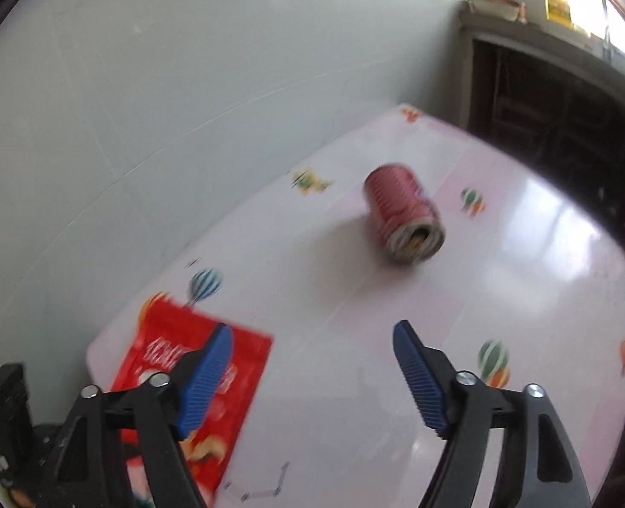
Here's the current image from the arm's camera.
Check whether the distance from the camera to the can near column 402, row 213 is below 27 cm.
Yes
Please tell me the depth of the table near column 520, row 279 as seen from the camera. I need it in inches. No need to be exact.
Somewhere near 8 in.
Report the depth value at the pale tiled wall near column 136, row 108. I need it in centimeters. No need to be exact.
It's roughly 23 cm from the lens.
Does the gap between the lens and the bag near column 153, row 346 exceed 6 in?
Yes
